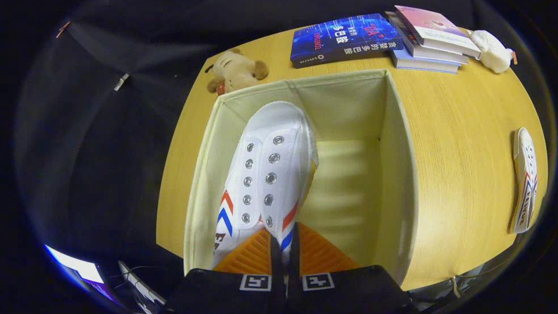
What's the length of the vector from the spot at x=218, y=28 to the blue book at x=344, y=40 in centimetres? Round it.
53

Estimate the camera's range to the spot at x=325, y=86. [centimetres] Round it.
17

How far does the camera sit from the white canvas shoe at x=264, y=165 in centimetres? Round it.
14

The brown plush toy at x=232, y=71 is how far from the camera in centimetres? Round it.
42

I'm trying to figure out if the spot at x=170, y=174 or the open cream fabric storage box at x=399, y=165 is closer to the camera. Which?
open cream fabric storage box at x=399, y=165

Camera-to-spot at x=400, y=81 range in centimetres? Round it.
29

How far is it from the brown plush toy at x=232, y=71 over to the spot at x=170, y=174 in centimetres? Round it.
37

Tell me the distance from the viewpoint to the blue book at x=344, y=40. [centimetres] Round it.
31

